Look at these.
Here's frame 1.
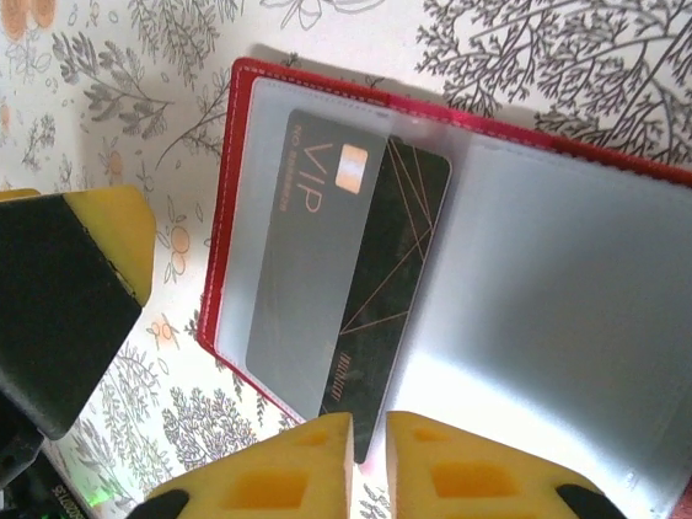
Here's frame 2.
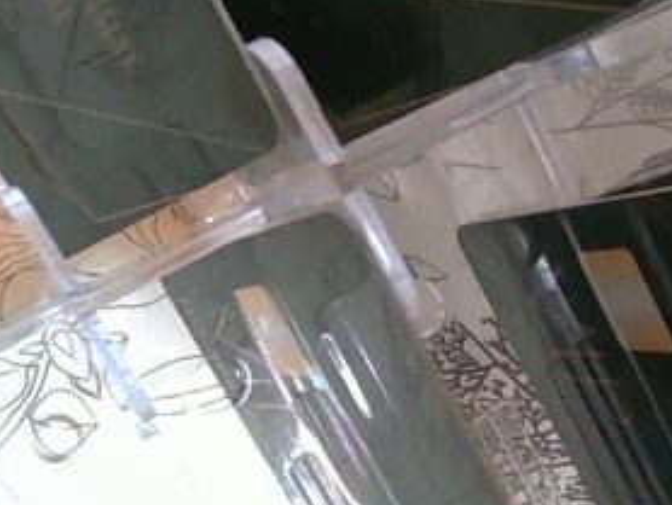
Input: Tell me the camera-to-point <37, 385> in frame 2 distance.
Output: Depth: 15 cm.
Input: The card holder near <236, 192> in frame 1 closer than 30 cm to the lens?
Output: Yes
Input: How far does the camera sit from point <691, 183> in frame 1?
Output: Around 8 cm.
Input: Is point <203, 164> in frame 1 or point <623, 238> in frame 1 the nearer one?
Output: Closer: point <623, 238> in frame 1
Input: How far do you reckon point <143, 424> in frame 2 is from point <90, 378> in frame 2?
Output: Roughly 1 cm in a straight line.
